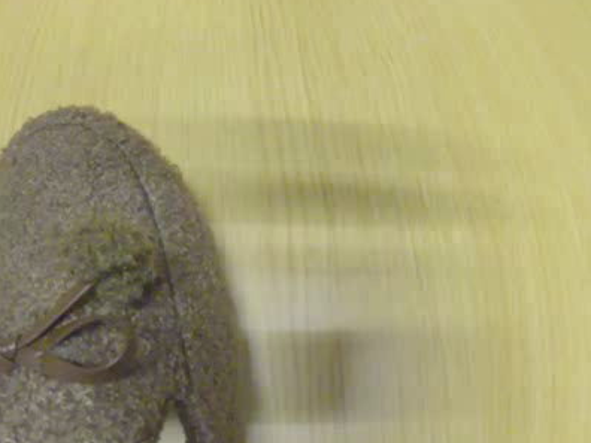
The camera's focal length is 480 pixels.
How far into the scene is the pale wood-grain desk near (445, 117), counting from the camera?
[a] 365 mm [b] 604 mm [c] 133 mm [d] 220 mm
d

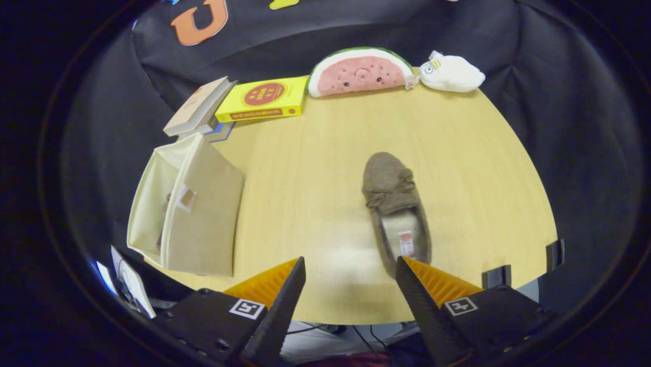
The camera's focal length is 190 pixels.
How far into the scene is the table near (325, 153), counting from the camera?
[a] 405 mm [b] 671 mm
a

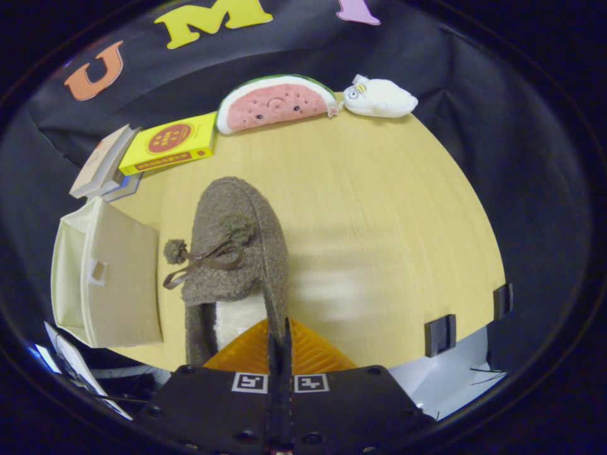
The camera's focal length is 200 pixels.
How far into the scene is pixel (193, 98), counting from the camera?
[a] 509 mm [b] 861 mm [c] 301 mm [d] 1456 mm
a

